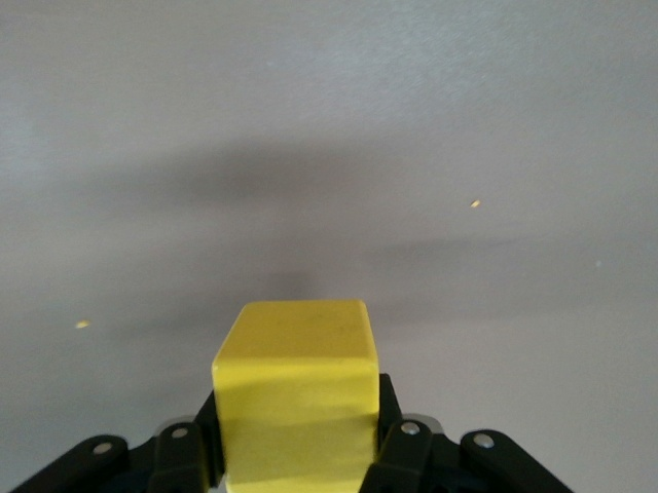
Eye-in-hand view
Prompt: depth from camera for point (71,335)
(A) 887 millimeters
(B) 1665 millimeters
(C) 252 millimeters
(D) 473 millimeters
Response: (C) 252 millimeters

Prompt: Which is closer to where the photo was taken from, point (74,473) or point (76,314)?
(A) point (76,314)
(B) point (74,473)
Response: (B) point (74,473)

Prompt: Say the depth of point (569,426).
(A) 489 millimeters
(B) 261 millimeters
Response: (B) 261 millimeters

Prompt: What's the length of the vector from point (74,473) to point (71,335)?
(A) 188 millimeters
(B) 119 millimeters
Response: (A) 188 millimeters

Prompt: Distance of point (326,36) from the lens?
(A) 192 millimeters
(B) 131 millimeters
(C) 281 millimeters
Response: (A) 192 millimeters

